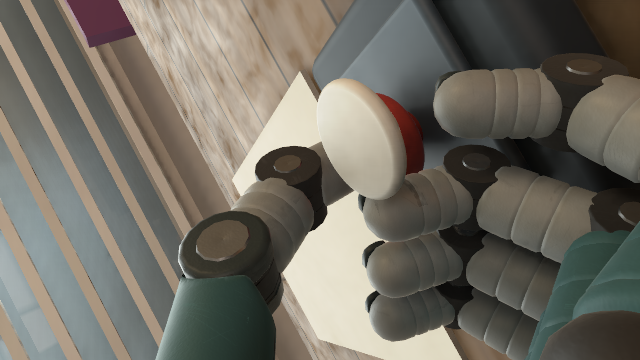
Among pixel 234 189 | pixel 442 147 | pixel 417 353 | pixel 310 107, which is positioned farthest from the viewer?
pixel 234 189

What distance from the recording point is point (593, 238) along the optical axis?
0.269 ft

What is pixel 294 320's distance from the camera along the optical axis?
582 mm

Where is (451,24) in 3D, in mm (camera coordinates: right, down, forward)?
(39, -46, 123)

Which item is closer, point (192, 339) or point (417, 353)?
point (192, 339)

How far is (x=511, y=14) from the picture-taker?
109 mm

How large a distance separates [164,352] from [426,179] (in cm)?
6.9

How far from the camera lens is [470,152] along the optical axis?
0.106 m

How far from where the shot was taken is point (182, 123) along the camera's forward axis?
4.324 feet

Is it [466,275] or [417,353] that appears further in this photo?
[417,353]

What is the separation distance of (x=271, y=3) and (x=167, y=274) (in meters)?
0.951

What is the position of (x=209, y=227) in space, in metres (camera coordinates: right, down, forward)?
(-0.028, 0.012, 0.106)

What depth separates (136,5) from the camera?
54.4cm

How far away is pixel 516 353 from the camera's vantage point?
0.388 feet

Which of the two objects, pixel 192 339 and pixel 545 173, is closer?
pixel 192 339

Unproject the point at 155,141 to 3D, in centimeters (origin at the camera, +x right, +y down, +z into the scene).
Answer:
(-46.0, -10.8, 116.3)

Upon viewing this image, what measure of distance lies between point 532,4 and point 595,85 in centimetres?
3.8

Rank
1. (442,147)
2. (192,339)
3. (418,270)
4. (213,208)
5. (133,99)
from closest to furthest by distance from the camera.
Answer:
(192,339) → (418,270) → (442,147) → (133,99) → (213,208)

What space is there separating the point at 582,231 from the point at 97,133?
1196mm

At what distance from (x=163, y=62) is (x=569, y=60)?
21.74 inches

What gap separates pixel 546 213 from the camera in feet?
0.295

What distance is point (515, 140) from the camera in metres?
0.123
